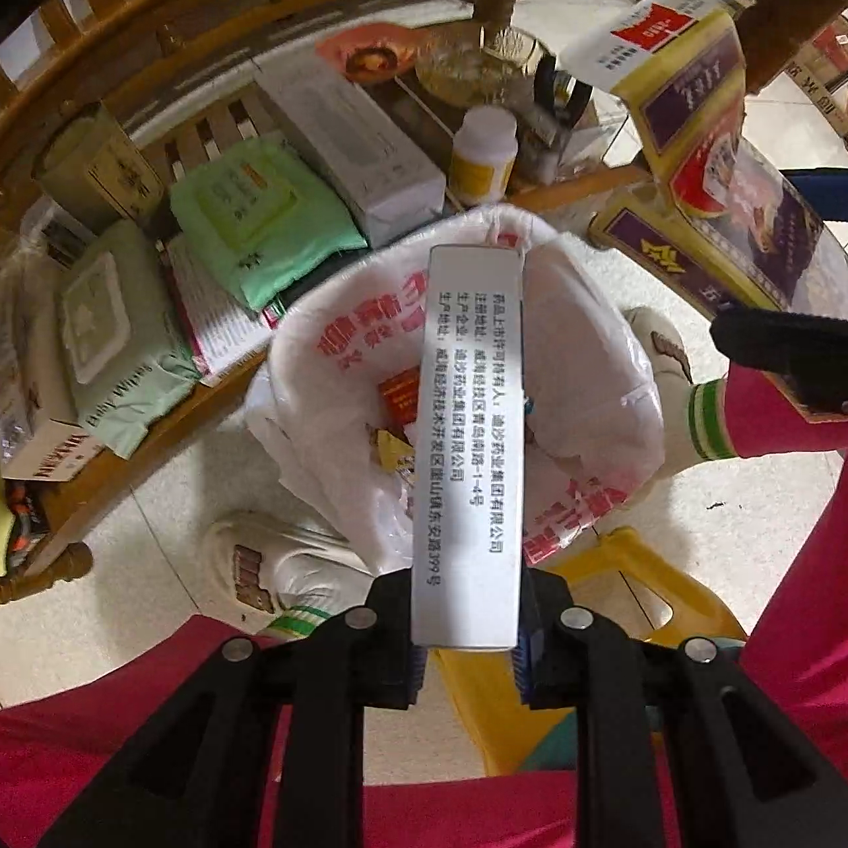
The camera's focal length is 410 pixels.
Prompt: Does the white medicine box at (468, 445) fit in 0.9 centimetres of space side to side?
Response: No.

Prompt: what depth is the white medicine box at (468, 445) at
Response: 7.2 centimetres.

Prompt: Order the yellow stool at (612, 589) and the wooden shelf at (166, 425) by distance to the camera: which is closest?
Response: The wooden shelf.

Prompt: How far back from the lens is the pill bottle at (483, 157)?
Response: 24.1 centimetres.

